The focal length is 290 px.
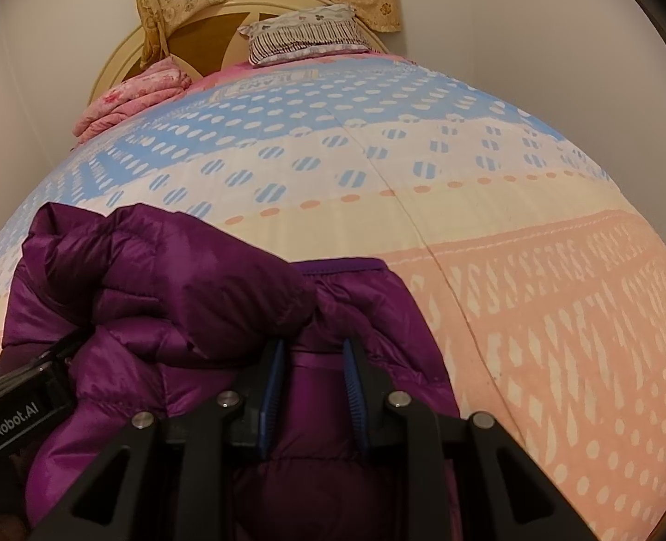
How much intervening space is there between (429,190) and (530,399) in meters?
0.17

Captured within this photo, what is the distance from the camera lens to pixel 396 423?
68 millimetres

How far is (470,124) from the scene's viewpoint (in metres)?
0.32

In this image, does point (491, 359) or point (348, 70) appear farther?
point (348, 70)

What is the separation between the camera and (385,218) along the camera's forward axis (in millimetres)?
201

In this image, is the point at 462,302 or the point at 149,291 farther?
the point at 462,302

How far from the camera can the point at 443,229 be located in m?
0.18

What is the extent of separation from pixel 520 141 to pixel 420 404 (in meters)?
0.36

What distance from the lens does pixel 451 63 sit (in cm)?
132.5

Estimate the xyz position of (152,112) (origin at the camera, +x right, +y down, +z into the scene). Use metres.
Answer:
(-0.612, -0.558, 0.725)

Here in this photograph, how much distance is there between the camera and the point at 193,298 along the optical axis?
9.3 cm

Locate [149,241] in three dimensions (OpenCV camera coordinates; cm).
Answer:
(-7.9, -1.3, 10.4)

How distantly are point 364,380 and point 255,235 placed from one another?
152mm

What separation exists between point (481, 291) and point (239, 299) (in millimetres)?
127

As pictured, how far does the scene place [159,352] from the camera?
9.6 centimetres

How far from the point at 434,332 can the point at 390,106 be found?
369 millimetres

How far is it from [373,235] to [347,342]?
0.320 ft

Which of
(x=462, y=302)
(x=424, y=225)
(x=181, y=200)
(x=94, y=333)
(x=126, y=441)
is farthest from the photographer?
(x=181, y=200)

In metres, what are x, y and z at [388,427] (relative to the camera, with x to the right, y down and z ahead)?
(0.016, 0.042, 0.067)

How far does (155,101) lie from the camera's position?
2.817 ft

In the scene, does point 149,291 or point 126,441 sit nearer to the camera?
point 126,441

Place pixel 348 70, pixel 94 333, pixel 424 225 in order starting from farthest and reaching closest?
pixel 348 70, pixel 424 225, pixel 94 333

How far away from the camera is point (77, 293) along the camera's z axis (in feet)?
0.32
